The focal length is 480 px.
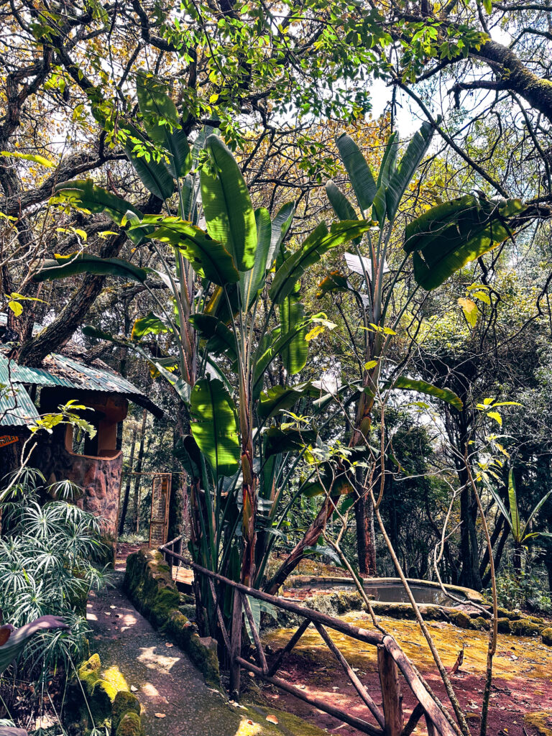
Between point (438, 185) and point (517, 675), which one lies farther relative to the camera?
point (517, 675)

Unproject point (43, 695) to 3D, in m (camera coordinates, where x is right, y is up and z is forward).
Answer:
(-2.04, -2.87, 4.24)

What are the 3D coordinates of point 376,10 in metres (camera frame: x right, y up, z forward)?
(0.83, 2.94, 3.97)

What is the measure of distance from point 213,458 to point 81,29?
5.39 metres

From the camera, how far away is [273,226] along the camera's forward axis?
5.66 metres

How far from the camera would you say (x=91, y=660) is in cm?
438

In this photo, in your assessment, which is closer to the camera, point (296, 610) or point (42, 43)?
point (296, 610)

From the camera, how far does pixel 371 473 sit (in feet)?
9.36

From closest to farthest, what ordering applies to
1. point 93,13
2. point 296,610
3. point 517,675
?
1. point 296,610
2. point 93,13
3. point 517,675

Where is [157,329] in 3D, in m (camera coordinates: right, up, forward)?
(-1.56, 0.51, 6.38)

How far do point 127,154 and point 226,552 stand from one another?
4.62 meters

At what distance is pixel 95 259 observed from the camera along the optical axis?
17.1ft

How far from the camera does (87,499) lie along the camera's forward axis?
8.59 metres

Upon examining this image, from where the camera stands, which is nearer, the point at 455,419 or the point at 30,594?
the point at 30,594

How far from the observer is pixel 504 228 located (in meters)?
4.54

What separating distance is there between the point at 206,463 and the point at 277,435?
88 cm

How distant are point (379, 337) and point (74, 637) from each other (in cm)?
402

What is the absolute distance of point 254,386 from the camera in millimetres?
5293

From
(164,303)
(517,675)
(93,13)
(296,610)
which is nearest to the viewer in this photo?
(296,610)

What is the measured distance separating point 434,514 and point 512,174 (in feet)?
41.0

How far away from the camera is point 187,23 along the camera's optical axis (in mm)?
5020

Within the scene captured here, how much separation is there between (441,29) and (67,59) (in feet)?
13.8

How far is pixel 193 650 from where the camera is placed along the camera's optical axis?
481cm
